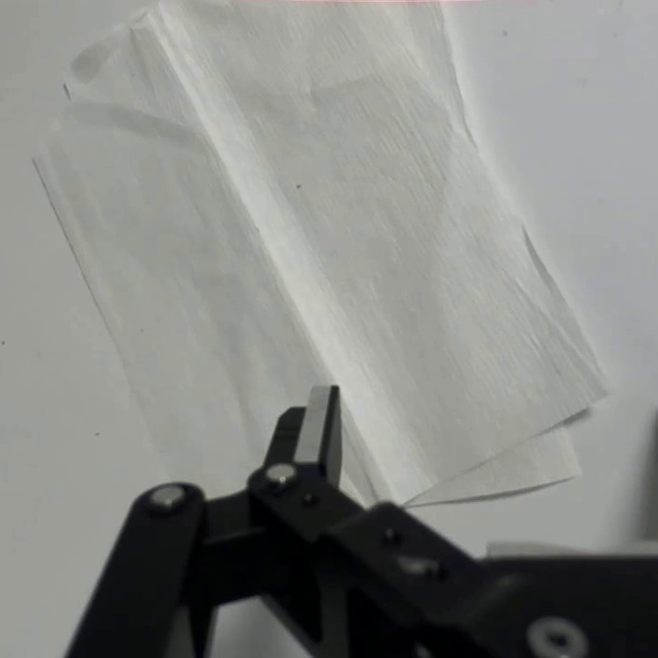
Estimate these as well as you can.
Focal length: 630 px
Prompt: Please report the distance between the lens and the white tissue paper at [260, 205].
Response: 21.4 centimeters

